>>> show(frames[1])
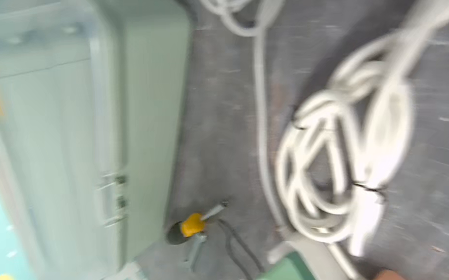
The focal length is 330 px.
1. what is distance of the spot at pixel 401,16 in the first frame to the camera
21.3 cm.
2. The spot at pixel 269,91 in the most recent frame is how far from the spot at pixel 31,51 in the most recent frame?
20.3 cm.
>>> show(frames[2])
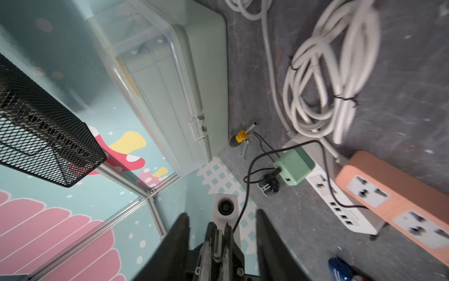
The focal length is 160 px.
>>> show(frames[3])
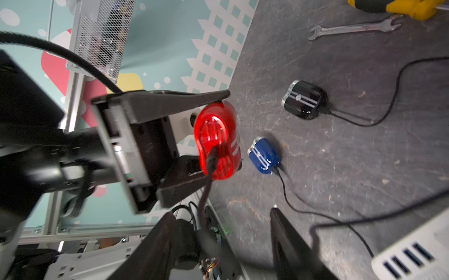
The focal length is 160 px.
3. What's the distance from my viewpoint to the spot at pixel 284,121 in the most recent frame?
32.8 cm.
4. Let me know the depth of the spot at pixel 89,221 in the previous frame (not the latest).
72.0 cm.
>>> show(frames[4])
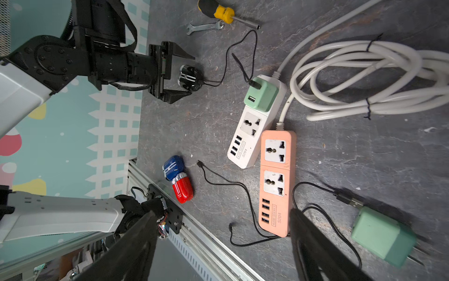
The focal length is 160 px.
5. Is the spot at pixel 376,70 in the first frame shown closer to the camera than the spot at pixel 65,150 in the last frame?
Yes.
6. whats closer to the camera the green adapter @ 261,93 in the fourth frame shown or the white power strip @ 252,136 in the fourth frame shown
The green adapter.
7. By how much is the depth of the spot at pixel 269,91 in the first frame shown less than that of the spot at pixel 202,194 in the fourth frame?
10.1 cm.
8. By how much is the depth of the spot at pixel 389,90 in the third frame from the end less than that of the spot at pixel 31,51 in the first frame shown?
11.4 cm.
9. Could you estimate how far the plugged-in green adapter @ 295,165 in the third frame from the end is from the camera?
23.3 cm.
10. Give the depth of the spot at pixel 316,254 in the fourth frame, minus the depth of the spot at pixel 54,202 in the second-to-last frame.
-43.5 cm.
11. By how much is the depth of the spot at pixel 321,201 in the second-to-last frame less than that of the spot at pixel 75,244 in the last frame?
37.0 cm.
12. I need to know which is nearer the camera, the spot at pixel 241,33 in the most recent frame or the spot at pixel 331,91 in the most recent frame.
The spot at pixel 331,91 in the most recent frame.
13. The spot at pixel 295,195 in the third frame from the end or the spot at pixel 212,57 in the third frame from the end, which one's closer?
The spot at pixel 212,57 in the third frame from the end.
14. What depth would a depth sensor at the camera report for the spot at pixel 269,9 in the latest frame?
29.1 cm.
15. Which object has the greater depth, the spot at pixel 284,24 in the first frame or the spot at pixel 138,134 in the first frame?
The spot at pixel 138,134 in the first frame.
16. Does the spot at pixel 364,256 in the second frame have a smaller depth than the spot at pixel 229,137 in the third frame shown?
No.
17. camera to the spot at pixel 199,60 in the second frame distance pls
28.8 cm.
